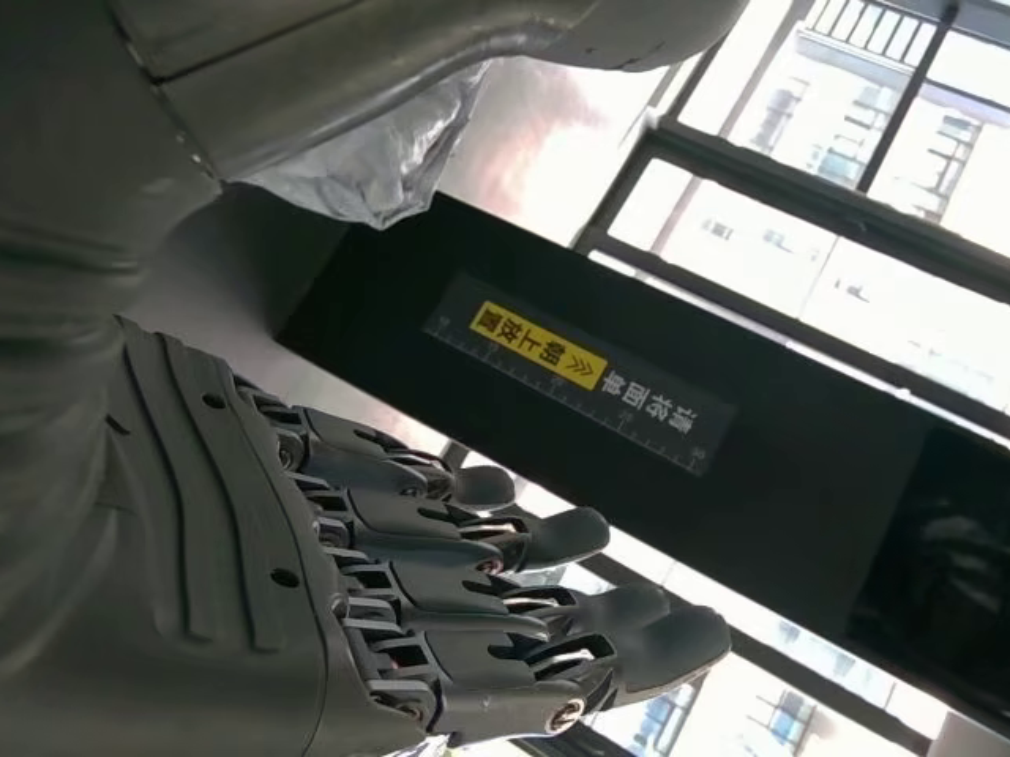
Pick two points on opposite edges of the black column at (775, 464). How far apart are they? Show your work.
Physical size ≈ 14.7 cm
Edges: (721, 582), (821, 364)
Size in the image = √((821 − 721)² + (582 − 364)²) = 240 px
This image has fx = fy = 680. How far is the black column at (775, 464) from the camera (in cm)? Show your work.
Distance = focal length × physical size / size in the image = 680 × 14.7 / 240 = 41.6 cm
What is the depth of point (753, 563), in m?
0.396
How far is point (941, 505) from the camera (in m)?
0.397
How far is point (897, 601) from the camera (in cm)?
38.7
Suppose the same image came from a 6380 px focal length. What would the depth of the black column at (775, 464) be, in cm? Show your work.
Distance = focal length × physical size / size in the image = 6380 × 14.7 / 240 = 390.8 cm
